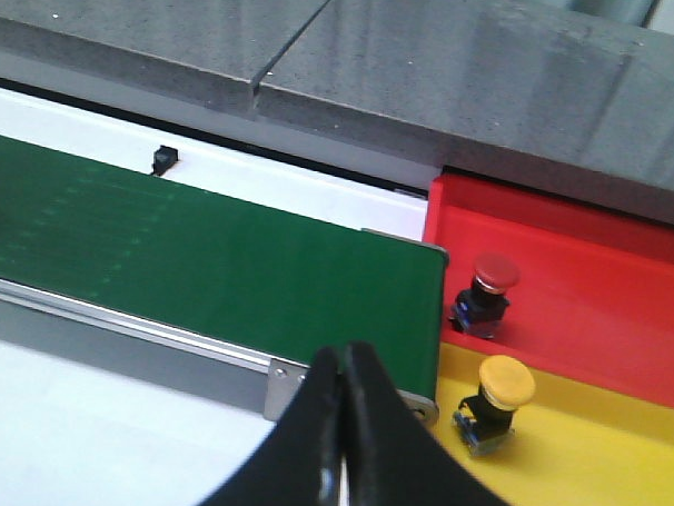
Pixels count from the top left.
Query: How far away does the surface at (165, 385) sit from the point where this was shot? Round it.
Result: 41 centimeters
Query: Say the depth of the surface at (366, 496). Round it.
Result: 7 centimeters
Query: Where along the depth axis is the surface at (663, 7), counting from the camera? Round it.
Result: 100 centimeters
Query: Estimate the real-world distance between the surface at (72, 123) and the surface at (501, 22). Round it.
Result: 66 centimeters
Query: Measured from the camera, is the surface at (179, 378) farther than the surface at (72, 123)?
Result: no
Query: How far does the camera sit from the surface at (196, 291)? Round it.
Result: 39 centimeters
Query: More than 40 centimeters between the camera and the surface at (501, 22)?
Result: yes
Query: Please estimate how far the surface at (196, 291) lies from the surface at (663, 7). Round it.
Result: 104 centimeters
